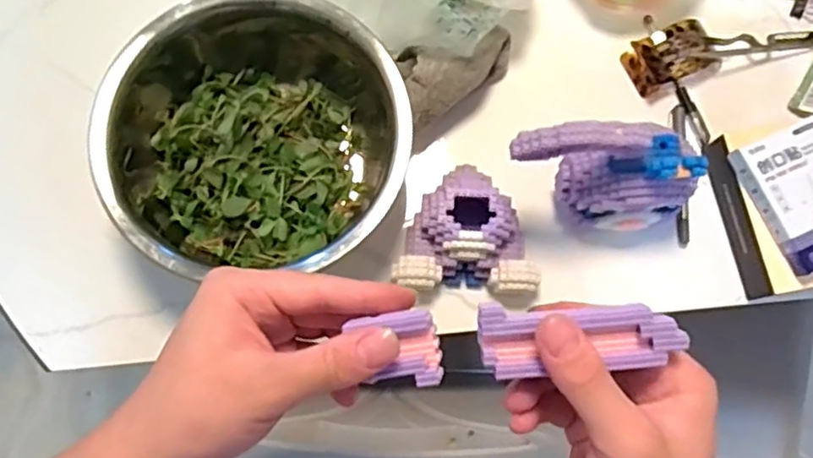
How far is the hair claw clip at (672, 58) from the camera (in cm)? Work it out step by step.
Opposite edges: (627, 74), (706, 34)
Real span ≈ 8.8 cm
Apparent span = √((706 − 627)² + (74 − 34)²) = 89 px
Focal length ≈ 630 px
Distance from the camera = focal length × real span ÷ apparent span = 630 × 8.8 ÷ 89 = 62.3 cm
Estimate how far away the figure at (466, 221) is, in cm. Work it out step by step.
Opposite edges: (392, 272), (540, 273)
Real span ≈ 13.3 cm
Apparent span = √((540 − 392)² + (273 − 272)²) = 148 px
Distance from the camera = focal length × real span ÷ apparent span = 630 × 13.3 ÷ 148 = 56.6 cm
